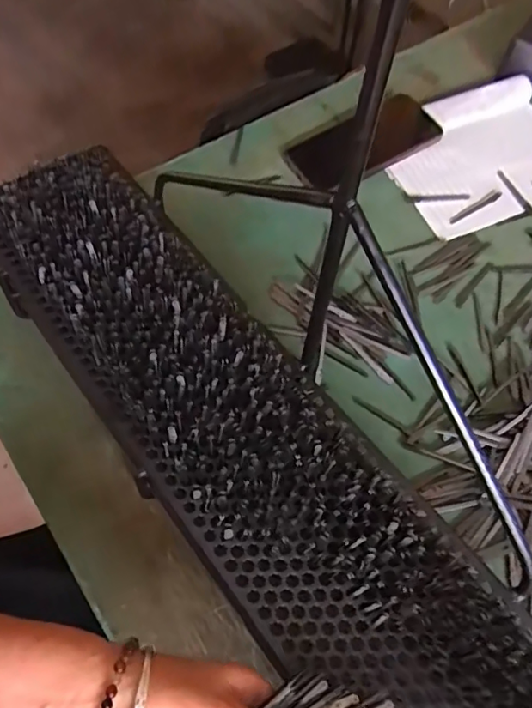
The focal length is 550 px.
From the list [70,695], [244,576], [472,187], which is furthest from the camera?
[472,187]

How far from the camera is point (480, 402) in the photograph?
48.9cm

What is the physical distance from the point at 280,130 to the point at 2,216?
1.100 ft

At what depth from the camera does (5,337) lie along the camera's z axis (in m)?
0.49

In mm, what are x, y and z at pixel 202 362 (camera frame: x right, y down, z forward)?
(-47, 8, 398)

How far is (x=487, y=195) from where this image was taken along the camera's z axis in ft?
2.06

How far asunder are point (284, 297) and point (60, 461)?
253 millimetres

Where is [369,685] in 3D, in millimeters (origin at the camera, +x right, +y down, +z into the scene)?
(61, 195, 303)

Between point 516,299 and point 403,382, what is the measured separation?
0.15 m

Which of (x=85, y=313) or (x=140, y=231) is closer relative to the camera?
(x=85, y=313)

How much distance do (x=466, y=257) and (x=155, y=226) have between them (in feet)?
1.03

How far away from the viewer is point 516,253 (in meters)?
0.59

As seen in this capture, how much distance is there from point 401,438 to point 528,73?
0.49 m

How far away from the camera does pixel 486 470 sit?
1.018 ft

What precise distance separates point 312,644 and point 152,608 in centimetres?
12.7

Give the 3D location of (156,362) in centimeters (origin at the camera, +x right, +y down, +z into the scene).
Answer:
(-8.0, 0.8, 39.4)

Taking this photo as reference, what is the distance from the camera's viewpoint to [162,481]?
1.188 feet

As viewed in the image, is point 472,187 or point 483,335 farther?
point 472,187

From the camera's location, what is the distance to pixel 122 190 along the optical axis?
1.613 feet

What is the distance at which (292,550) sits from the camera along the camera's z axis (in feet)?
1.13

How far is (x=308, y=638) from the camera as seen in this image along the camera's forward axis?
31.5 centimetres

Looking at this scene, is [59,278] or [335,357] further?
[335,357]

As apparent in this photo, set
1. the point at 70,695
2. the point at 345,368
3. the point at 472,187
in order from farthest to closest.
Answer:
the point at 472,187 > the point at 345,368 > the point at 70,695
